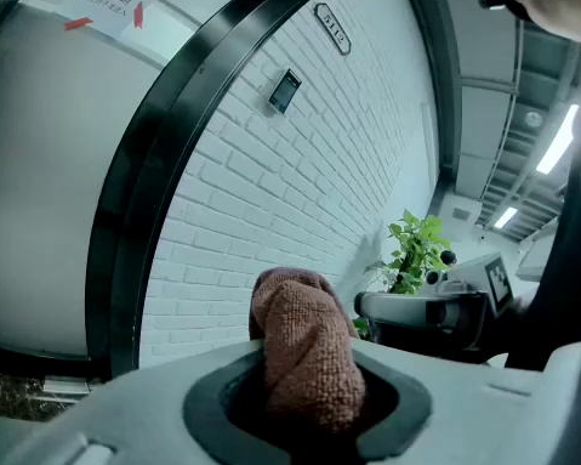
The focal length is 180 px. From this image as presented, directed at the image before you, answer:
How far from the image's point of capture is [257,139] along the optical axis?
1.828 ft

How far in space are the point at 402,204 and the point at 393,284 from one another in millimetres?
887

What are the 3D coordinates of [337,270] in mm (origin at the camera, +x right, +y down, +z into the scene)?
(312, 247, 1160)

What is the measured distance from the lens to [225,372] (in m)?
0.06

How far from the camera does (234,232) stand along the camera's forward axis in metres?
0.60

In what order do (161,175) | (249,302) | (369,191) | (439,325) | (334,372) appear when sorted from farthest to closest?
(369,191) → (249,302) → (161,175) → (439,325) → (334,372)

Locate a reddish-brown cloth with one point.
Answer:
[305, 333]

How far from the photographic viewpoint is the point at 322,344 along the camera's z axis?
63 mm

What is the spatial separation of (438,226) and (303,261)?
1216mm

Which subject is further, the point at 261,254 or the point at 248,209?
the point at 261,254

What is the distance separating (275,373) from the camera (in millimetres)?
62

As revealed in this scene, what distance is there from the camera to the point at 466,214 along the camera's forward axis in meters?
2.78

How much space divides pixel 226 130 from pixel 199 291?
50.9 centimetres

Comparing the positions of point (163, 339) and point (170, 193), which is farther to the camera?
point (163, 339)

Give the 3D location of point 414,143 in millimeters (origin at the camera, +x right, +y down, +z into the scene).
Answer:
(1176, -896, 1484)

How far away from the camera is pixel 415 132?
4.717 ft

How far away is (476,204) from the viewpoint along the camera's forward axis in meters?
2.58

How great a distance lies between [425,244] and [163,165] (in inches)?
67.56
